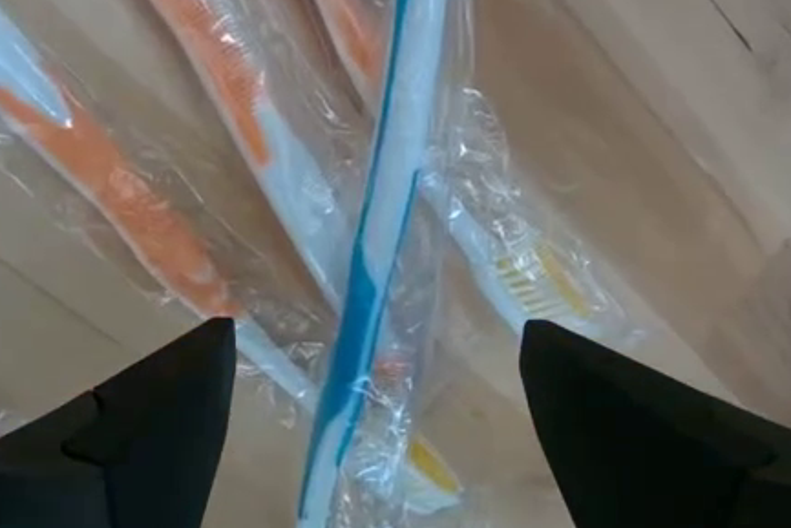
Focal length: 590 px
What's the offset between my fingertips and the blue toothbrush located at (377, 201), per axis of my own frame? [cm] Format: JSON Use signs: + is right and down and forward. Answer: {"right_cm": -0.1, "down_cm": -2.4, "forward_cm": 1.1}
